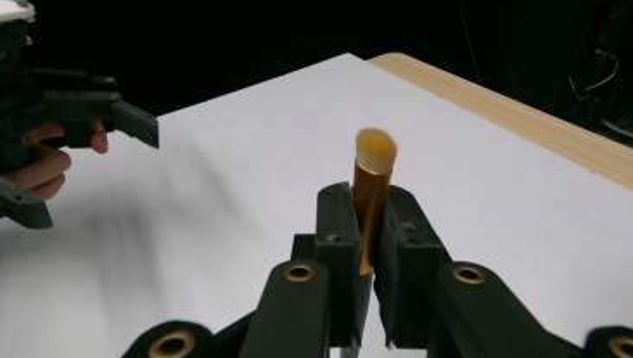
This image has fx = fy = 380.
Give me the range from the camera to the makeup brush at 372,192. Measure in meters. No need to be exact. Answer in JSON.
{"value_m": 0.09}

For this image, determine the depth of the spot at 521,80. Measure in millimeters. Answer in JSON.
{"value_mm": 1331}

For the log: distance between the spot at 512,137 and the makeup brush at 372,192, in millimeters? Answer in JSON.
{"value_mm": 372}

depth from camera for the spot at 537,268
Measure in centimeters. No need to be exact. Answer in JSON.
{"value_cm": 27}

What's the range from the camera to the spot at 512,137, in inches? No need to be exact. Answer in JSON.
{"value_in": 16}

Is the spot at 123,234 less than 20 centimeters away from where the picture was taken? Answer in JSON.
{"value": false}

